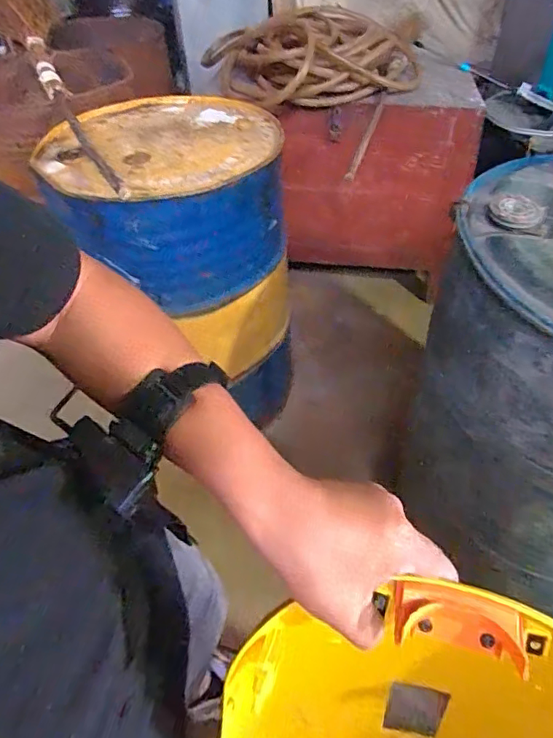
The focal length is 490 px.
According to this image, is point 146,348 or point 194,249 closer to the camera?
point 146,348

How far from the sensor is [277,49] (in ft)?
4.41

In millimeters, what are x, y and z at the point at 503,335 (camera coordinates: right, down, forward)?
(330, -51, 700)

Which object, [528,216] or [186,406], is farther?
[528,216]

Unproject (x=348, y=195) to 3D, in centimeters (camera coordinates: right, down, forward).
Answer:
(25.3, -61.2, 163.7)

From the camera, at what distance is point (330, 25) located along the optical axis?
4.765 ft

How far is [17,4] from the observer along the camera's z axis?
5.568 feet

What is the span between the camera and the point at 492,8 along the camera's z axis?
1879 millimetres

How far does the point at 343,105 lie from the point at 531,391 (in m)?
1.06

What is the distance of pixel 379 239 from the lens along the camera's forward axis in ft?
5.70

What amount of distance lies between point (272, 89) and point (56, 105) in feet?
2.06

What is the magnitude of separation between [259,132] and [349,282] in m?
1.02

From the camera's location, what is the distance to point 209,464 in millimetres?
351

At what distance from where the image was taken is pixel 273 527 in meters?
0.34

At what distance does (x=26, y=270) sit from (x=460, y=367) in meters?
0.69

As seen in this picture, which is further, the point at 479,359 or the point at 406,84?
the point at 406,84

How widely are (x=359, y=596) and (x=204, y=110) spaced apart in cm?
123.8

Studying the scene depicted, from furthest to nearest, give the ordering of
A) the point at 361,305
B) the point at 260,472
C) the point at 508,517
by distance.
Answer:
1. the point at 361,305
2. the point at 508,517
3. the point at 260,472

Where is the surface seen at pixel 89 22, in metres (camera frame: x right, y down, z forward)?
(-0.711, -1.287, 1.654)

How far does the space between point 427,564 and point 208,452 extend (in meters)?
0.16

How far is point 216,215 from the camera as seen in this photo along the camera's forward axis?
3.221 feet

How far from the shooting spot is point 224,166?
40.01 inches

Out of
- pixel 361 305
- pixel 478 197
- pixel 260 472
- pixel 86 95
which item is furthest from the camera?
pixel 361 305
